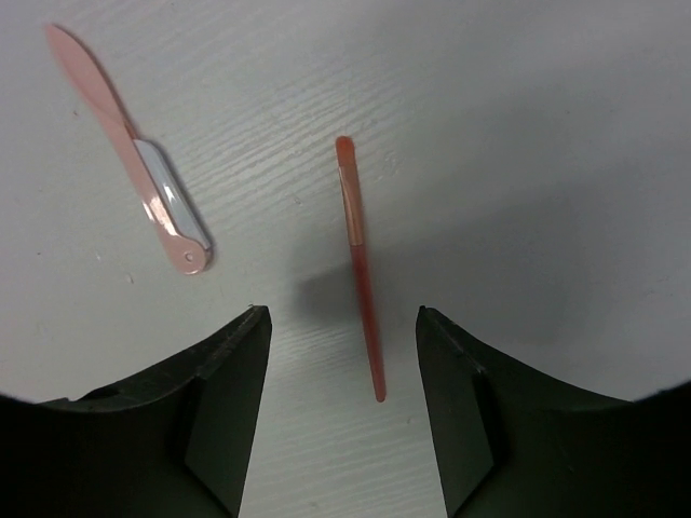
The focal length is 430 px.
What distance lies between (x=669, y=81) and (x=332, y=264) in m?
0.13

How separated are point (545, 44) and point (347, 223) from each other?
8.7 centimetres

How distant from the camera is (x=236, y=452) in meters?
0.11

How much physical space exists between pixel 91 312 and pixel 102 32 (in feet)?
0.36

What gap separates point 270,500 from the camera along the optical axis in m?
0.19

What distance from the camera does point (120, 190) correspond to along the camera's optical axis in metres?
0.17

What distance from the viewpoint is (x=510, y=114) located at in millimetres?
141

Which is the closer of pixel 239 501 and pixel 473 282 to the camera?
pixel 239 501

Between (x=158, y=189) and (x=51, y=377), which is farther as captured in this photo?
(x=51, y=377)

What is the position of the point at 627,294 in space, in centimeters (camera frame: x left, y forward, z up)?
(-10.2, 15.0, -1.3)

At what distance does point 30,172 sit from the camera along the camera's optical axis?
6.67 inches

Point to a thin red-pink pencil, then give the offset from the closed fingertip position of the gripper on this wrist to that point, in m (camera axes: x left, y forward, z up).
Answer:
[360, 264], offset (-0.007, 0.011, 0.018)

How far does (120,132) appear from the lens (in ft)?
0.53

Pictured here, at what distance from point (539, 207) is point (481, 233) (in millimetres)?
21

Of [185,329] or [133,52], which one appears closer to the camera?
[133,52]

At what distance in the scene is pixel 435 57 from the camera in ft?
0.46

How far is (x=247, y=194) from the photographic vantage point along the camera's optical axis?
0.525ft

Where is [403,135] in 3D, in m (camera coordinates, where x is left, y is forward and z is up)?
(-0.021, 0.147, 0.042)

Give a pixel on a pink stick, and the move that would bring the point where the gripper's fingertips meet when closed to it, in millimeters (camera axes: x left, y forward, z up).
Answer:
(130,162), offset (82, 14, 57)
